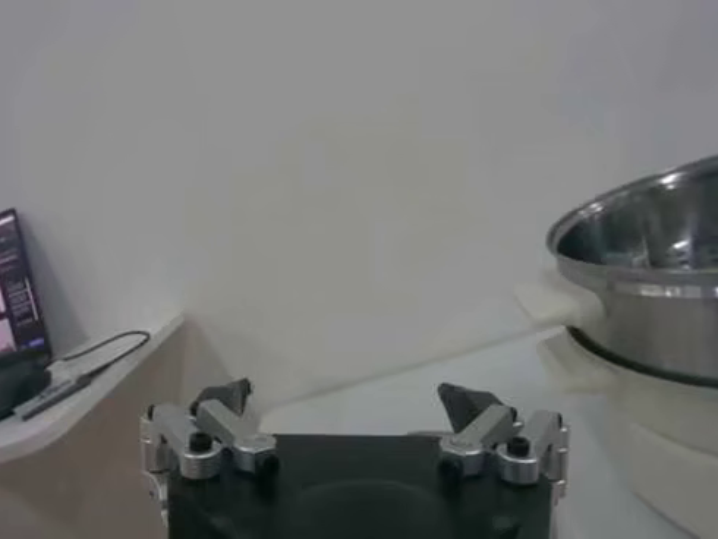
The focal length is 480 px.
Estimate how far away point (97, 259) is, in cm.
78.0
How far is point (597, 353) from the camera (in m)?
0.34
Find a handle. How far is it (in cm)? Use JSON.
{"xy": [557, 303], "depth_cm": 34.3}
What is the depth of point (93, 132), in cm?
73.1
